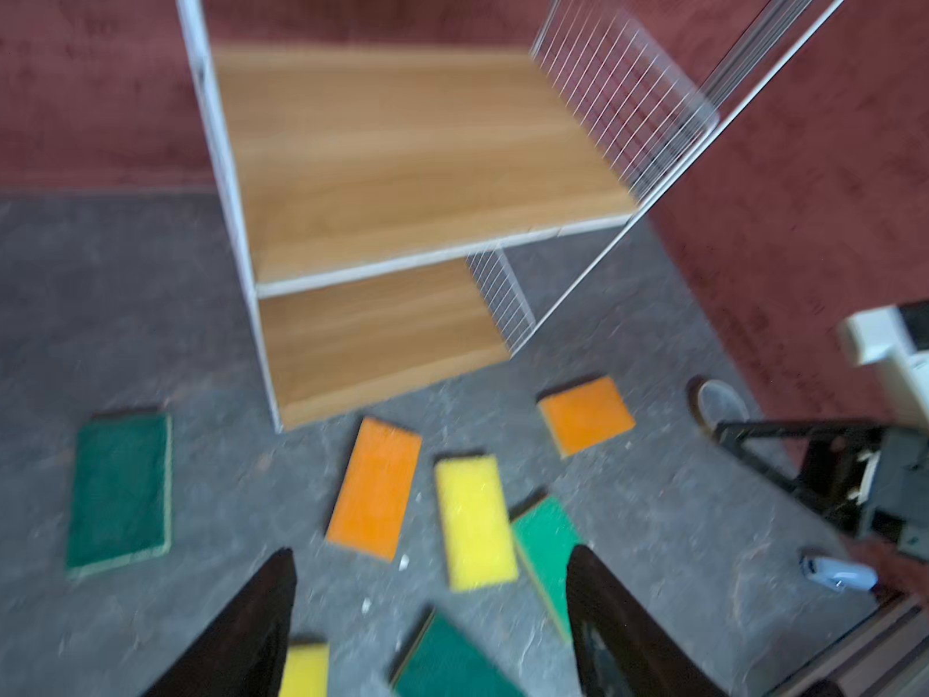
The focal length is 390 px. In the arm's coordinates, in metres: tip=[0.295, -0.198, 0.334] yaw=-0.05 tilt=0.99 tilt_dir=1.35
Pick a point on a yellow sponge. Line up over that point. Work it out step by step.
Yellow sponge: at (467, 480)
Spot straight below the gripper: (340, 577)
Error right in the picture ≈ 0.125 m
Error up in the picture ≈ 0.083 m
Picture right, in the arm's axes = (cos(yaw), sin(yaw)) = (cos(-0.05), sin(-0.05)) = (0.999, -0.050)
Picture up, in the arm's axes = (-sin(yaw), cos(yaw)) = (0.050, 0.999)
Move = error right * picture right + error up * picture up = 0.125 * (0.999, -0.050) + 0.083 * (0.050, 0.999) = (0.129, 0.077) m
New position = tip + move = (0.295, -0.198) + (0.129, 0.077) = (0.424, -0.121) m
Distance to move = sqrt(0.129^2 + 0.077^2) = 0.150 m
Lined up before the move (within 0.02 m)? 0.150 >= 0.02, so no
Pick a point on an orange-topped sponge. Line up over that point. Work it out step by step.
Orange-topped sponge: at (371, 506)
Spot straight below the gripper: (340, 577)
Error right in the picture ≈ 0.023 m
Error up in the picture ≈ 0.056 m
Picture right, in the arm's axes = (cos(yaw), sin(yaw)) = (cos(-0.05), sin(-0.05)) = (0.999, -0.050)
Picture up, in the arm's axes = (-sin(yaw), cos(yaw)) = (0.050, 0.999)
Move = error right * picture right + error up * picture up = 0.023 * (0.999, -0.050) + 0.056 * (0.050, 0.999) = (0.026, 0.055) m
New position = tip + move = (0.295, -0.198) + (0.026, 0.055) = (0.321, -0.143) m
Distance to move = sqrt(0.026^2 + 0.055^2) = 0.061 m
Lined up before the move (within 0.02 m)? 0.061 >= 0.02, so no
